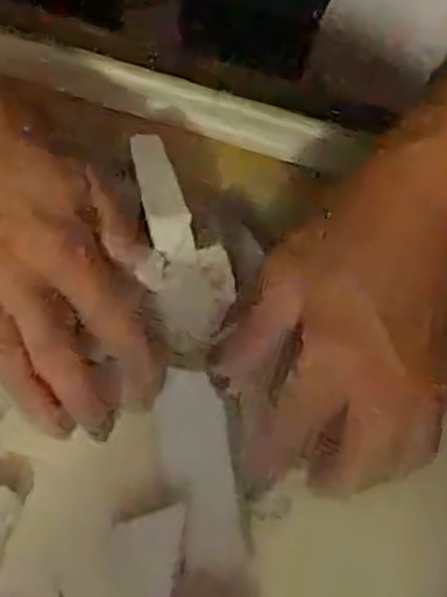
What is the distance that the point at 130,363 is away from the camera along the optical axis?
361 mm

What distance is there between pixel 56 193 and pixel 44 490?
0.138 meters

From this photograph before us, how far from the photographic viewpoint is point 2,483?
36.3cm

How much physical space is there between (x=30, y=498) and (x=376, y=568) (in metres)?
0.175

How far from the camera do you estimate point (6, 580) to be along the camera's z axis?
35.7 centimetres

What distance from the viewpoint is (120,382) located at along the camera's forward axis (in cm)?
36.0

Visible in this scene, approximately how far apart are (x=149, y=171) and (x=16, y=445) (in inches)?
5.57

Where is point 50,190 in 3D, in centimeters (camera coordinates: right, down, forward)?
(-7.1, -4.5, 31.6)

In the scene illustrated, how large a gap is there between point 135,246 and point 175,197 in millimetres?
29

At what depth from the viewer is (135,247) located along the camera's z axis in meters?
0.361

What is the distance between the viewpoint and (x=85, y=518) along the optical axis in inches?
14.29

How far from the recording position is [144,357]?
1.189 ft

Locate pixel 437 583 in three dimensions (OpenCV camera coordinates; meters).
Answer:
(0.095, 0.128, 0.402)

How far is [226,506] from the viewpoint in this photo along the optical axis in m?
0.369

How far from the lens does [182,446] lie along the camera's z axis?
366mm

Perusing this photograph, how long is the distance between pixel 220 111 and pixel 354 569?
24.2 centimetres

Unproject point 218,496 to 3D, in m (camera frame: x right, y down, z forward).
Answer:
(-0.004, 0.086, 0.367)
